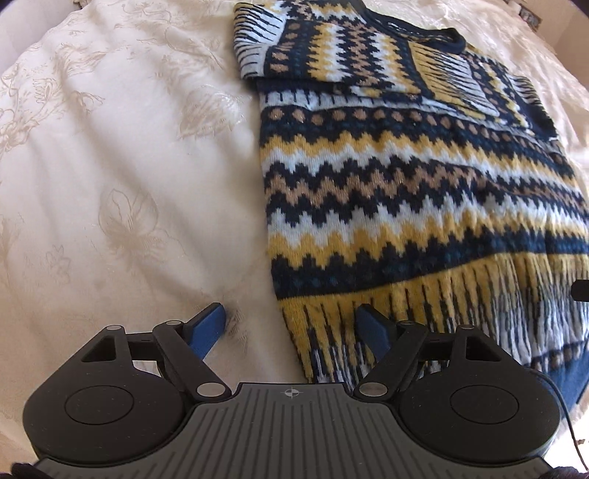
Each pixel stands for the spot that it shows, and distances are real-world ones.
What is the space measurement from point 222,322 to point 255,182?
0.264 ft

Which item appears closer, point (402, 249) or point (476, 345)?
point (476, 345)

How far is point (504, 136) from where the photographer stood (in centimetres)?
19.3

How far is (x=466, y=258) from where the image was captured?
14.8 centimetres

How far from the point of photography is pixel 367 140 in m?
0.169

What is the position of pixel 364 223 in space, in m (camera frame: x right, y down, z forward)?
(0.040, -0.014, 0.150)

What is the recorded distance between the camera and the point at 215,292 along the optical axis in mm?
131

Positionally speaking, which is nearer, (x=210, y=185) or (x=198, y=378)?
(x=198, y=378)

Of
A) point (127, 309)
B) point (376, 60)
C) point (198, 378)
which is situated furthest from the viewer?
point (376, 60)

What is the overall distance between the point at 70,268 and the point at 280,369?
131 millimetres

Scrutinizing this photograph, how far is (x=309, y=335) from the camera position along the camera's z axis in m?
0.127

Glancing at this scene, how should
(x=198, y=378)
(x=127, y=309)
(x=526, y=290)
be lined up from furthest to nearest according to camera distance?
(x=526, y=290) > (x=127, y=309) > (x=198, y=378)

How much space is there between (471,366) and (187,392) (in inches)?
3.16

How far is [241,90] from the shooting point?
178mm

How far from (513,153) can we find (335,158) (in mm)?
188

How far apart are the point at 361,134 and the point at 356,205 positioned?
0.055 metres

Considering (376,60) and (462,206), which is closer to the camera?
(462,206)

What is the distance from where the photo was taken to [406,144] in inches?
6.74

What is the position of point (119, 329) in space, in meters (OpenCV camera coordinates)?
(-0.064, 0.030, 0.084)

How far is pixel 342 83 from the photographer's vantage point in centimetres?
18.4

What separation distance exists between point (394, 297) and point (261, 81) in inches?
6.84

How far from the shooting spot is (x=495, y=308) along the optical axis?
0.449 ft

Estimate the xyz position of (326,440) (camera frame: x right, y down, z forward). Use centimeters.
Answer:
(0.7, 4.0, 4.7)
